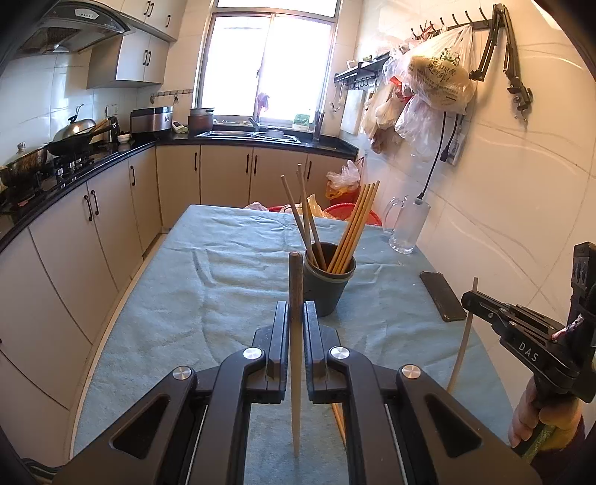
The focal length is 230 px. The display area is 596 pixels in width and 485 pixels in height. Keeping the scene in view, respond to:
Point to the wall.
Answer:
[518,162]

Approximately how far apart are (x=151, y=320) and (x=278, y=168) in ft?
4.46

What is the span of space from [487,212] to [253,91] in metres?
1.99

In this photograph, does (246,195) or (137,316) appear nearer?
(137,316)

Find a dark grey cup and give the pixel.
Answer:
[327,284]

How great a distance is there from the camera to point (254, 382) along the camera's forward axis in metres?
0.07

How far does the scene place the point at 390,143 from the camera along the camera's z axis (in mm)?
1013

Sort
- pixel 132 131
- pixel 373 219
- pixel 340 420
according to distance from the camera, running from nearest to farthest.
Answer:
1. pixel 340 420
2. pixel 373 219
3. pixel 132 131

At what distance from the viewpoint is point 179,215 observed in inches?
63.16

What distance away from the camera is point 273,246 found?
1.720 ft

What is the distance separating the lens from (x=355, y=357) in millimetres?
73

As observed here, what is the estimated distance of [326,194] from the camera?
1413 millimetres

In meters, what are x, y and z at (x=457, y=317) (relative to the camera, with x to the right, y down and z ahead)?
(0.358, 0.152, 0.401)

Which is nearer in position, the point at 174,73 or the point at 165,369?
the point at 165,369

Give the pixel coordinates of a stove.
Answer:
(67, 164)

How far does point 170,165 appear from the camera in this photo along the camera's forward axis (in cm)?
136.8

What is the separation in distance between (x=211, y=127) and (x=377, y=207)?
57.74 inches

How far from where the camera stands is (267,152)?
141.3 cm

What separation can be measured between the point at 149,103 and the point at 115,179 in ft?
3.90

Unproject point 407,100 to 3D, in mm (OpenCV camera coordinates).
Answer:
(455, -608, 712)
